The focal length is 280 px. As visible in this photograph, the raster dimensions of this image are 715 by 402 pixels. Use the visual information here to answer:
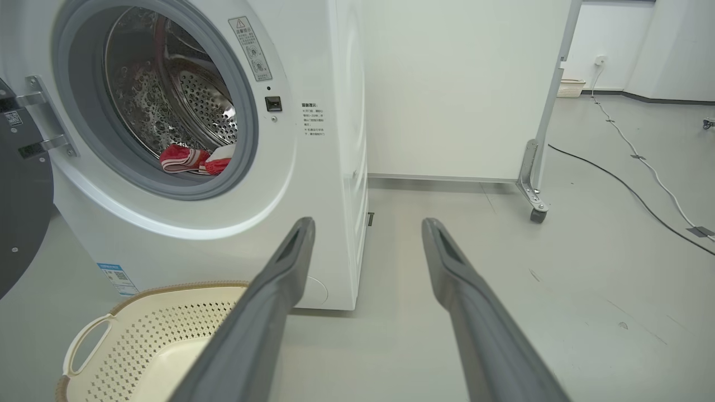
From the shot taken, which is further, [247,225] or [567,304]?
[567,304]

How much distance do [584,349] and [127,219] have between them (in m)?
0.880

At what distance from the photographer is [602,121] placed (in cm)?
165.3

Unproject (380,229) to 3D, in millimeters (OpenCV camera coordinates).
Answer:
(74, 93, 847)

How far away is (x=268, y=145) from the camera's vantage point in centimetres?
40.1

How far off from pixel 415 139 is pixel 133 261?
810 millimetres

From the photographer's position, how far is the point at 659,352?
1.597 feet

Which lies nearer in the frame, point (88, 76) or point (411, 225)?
point (88, 76)

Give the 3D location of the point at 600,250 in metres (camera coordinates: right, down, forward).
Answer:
(0.667, 0.140, 0.737)

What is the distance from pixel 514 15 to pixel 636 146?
47.39 inches

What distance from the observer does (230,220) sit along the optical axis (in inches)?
18.92

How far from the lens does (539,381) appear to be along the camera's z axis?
0.051m

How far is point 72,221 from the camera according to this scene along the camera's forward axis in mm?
499

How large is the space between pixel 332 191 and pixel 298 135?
0.095 m

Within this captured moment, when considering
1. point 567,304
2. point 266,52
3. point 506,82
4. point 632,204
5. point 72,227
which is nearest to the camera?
point 266,52

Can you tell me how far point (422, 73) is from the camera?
802mm

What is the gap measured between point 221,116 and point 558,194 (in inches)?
44.70

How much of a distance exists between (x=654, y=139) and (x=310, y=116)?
6.387ft

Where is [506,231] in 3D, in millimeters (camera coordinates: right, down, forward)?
(449, 96, 825)

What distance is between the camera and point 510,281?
2.170ft

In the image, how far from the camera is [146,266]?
0.544 metres

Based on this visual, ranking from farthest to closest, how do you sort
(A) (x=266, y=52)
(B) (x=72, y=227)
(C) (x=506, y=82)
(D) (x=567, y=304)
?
(C) (x=506, y=82) → (D) (x=567, y=304) → (B) (x=72, y=227) → (A) (x=266, y=52)

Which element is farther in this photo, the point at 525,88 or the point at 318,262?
the point at 525,88
